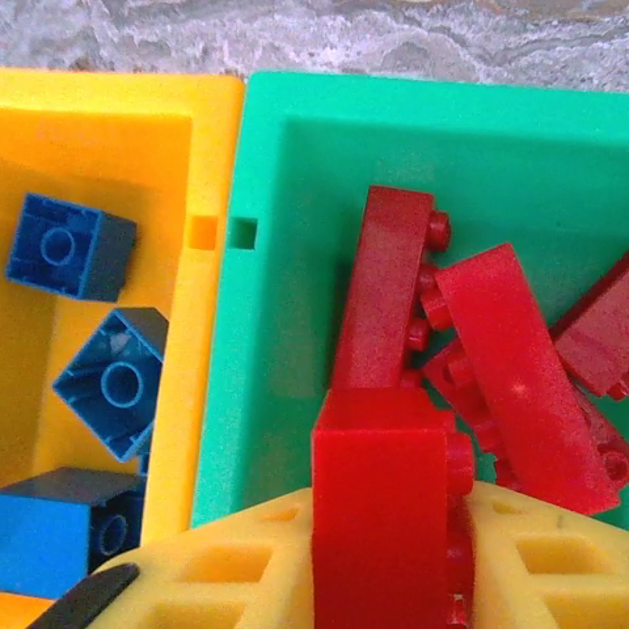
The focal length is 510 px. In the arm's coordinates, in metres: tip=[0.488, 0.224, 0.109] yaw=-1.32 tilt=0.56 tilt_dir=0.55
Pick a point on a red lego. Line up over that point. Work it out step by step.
Red lego: pixel (385, 472)
Going straight down, the gripper lands at: (395, 508)
Error right in the picture: about 0.003 m
Error up in the picture: about 0.012 m
Picture right, in the arm's axes = (cos(yaw), sin(yaw)) = (cos(-1.32), sin(-1.32)) = (0.248, -0.969)
Picture up, in the arm's axes = (-sin(yaw), cos(yaw)) = (0.969, 0.248)
Move = error right * picture right + error up * picture up = 0.003 * (0.248, -0.969) + 0.012 * (0.969, 0.248) = (0.012, 0.000) m
Goal = tip + move = (0.488, 0.224) + (0.012, 0.000) = (0.500, 0.224) m
Length of the move = sqrt(0.012^2 + 0.000^2) = 0.012 m
Lined up before moving (within 0.02 m)? 0.012 < 0.02, so yes
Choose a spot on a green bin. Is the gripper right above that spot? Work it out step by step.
Green bin: pixel (519, 118)
Going straight down, the gripper lands at: (395, 508)
Error right in the picture: about 0.025 m
Error up in the picture: about 0.073 m
Picture right, in the arm's axes = (cos(yaw), sin(yaw)) = (cos(-1.32), sin(-1.32)) = (0.248, -0.969)
Picture up, in the arm's axes = (-sin(yaw), cos(yaw)) = (0.969, 0.248)
Move = error right * picture right + error up * picture up = 0.025 * (0.248, -0.969) + 0.073 * (0.969, 0.248) = (0.077, -0.006) m
Goal = tip + move = (0.488, 0.224) + (0.077, -0.006) = (0.565, 0.218) m
Length of the move = sqrt(0.077^2 + (-0.006)^2) = 0.077 m
Lined up (within 0.02 m)? 0.077 >= 0.02, so no
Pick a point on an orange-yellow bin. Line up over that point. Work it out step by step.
Orange-yellow bin: pixel (214, 157)
Going straight down, the gripper lands at: (395, 508)
Error right in the picture: about -0.037 m
Error up in the picture: about 0.072 m
Picture right, in the arm's axes = (cos(yaw), sin(yaw)) = (cos(-1.32), sin(-1.32)) = (0.248, -0.969)
Picture up, in the arm's axes = (-sin(yaw), cos(yaw)) = (0.969, 0.248)
Move = error right * picture right + error up * picture up = -0.037 * (0.248, -0.969) + 0.072 * (0.969, 0.248) = (0.061, 0.054) m
Goal = tip + move = (0.488, 0.224) + (0.061, 0.054) = (0.549, 0.278) m
Length of the move = sqrt(0.061^2 + 0.054^2) = 0.081 m
Lined up before moving (within 0.02 m)? 0.081 >= 0.02, so no
